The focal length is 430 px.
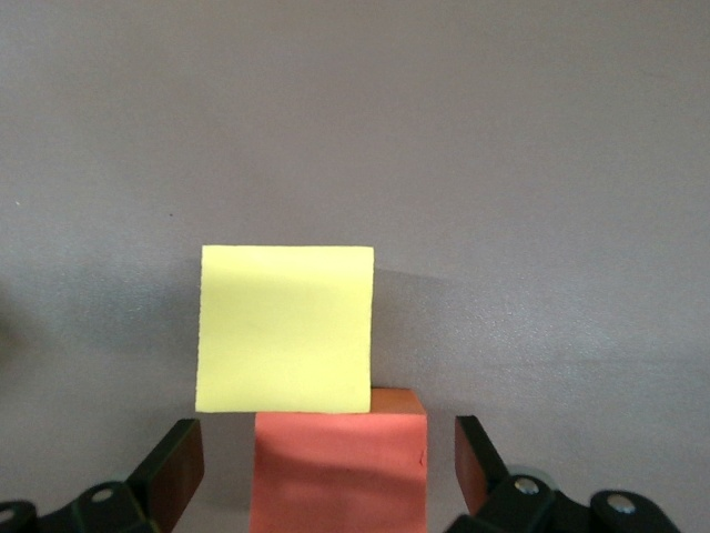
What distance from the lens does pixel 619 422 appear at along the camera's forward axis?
0.206 m

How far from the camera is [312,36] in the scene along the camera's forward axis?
9.17 inches

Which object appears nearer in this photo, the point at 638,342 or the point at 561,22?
the point at 638,342

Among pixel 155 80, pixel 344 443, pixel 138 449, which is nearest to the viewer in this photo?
pixel 344 443

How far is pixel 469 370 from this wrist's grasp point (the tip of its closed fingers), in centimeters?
8.1

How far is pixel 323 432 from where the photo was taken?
0.150 meters

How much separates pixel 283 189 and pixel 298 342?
99mm

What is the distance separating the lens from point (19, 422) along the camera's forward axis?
20.9cm

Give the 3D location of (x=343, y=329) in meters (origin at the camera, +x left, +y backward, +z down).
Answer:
(0.005, -0.153, 0.022)

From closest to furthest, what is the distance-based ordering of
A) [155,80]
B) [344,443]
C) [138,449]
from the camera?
[344,443]
[138,449]
[155,80]

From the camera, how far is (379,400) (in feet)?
0.578

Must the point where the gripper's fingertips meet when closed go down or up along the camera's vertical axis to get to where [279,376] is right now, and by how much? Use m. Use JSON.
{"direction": "up", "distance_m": 0.021}

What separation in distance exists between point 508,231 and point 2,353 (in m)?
0.263

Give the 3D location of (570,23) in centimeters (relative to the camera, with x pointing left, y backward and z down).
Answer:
(-11.6, -23.2, -13.3)

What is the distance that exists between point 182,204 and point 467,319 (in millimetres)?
157

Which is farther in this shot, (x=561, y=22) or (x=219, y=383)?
(x=561, y=22)

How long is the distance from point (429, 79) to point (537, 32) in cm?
6.5

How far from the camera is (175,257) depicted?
21.9cm

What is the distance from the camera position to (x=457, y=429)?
0.464ft

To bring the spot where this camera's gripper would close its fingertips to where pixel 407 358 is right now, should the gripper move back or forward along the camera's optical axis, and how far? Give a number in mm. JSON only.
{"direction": "forward", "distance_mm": 48}

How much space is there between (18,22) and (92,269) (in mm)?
146

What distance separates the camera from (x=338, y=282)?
0.155 meters

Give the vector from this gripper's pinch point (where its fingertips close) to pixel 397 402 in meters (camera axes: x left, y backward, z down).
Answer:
(-0.027, -0.009, -0.006)

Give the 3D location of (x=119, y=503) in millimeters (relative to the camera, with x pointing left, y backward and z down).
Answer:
(56, -100, 55)

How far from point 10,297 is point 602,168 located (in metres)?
0.313

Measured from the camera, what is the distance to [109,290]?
0.217 meters

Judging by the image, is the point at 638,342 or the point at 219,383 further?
the point at 638,342
